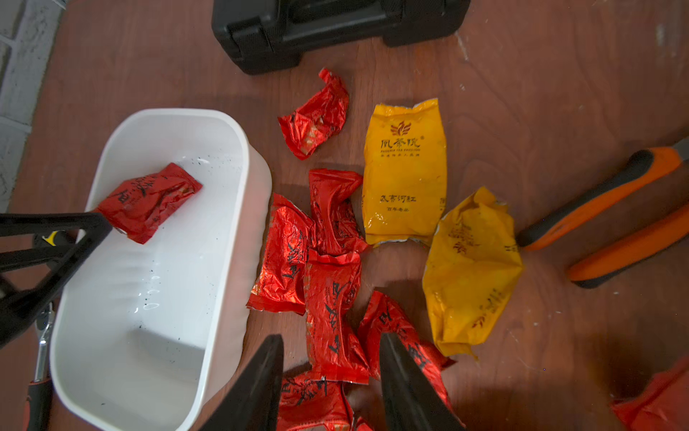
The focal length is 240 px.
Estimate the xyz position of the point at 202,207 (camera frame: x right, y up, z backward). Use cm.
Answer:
(-14.5, 0.5, -26.7)

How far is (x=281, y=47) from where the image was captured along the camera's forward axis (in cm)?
23.5

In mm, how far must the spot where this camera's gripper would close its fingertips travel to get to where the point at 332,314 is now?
87

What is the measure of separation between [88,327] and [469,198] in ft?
1.141

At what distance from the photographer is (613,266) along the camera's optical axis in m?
0.160

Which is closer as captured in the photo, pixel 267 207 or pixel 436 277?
pixel 436 277

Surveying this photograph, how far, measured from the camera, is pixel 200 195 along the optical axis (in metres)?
0.270

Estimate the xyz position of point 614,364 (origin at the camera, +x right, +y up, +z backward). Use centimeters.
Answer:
(19.2, -9.7, -16.5)

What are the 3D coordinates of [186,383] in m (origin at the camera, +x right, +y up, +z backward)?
(-0.138, -0.150, -0.227)

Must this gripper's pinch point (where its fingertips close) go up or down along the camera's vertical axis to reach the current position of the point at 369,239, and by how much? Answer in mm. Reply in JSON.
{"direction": "up", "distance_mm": 30}

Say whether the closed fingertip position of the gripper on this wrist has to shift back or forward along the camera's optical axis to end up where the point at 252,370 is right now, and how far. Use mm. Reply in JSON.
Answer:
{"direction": "back", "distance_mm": 21}

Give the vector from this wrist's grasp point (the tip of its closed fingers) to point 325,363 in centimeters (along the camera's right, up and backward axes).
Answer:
(-0.7, -5.6, -8.7)

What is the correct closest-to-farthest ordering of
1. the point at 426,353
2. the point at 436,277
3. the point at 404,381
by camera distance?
the point at 404,381, the point at 426,353, the point at 436,277

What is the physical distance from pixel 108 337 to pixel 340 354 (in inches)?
9.47

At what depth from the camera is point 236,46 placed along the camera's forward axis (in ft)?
0.768

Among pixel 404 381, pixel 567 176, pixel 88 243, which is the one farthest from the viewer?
pixel 88 243

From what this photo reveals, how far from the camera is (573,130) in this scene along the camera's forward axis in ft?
0.641

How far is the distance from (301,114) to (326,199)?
0.081 metres

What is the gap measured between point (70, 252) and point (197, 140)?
139 millimetres

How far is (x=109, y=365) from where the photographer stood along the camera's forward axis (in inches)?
8.92

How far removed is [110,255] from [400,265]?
28.2 cm

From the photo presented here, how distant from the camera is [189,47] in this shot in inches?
12.57

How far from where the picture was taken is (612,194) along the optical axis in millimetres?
168

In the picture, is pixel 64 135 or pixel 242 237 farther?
pixel 64 135

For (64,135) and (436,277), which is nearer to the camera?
(436,277)

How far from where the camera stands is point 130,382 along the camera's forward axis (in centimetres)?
22.0

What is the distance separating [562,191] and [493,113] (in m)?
0.080
